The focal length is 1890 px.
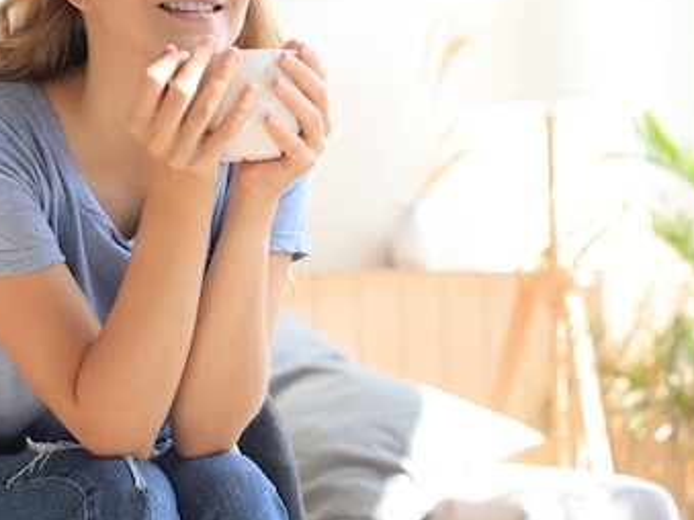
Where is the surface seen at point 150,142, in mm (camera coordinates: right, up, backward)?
(-171, 102, -1643)

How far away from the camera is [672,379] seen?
405 centimetres

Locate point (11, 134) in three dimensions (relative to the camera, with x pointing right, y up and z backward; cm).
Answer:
(-32, 12, -180)

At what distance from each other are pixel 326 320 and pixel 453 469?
32.1 inches

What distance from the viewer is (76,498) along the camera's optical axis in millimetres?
1591

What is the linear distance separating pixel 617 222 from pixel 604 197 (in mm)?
128

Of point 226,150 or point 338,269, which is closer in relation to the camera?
point 226,150

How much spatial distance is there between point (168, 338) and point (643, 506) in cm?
131

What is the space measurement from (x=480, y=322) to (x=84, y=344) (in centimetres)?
215

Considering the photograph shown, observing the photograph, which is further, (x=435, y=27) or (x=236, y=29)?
(x=435, y=27)

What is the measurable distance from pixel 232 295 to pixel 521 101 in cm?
209

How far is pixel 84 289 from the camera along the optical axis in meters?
1.82

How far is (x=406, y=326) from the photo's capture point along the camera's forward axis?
12.4 feet

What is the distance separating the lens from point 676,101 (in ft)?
15.1

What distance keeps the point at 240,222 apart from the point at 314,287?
6.32 feet

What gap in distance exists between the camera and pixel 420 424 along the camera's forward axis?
9.77 feet

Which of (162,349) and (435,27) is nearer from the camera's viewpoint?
(162,349)

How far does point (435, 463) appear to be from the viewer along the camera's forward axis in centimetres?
291

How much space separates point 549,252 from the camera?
3778 mm

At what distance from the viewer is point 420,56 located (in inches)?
164

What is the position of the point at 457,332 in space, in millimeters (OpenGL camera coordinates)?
(222, -146, -3792)
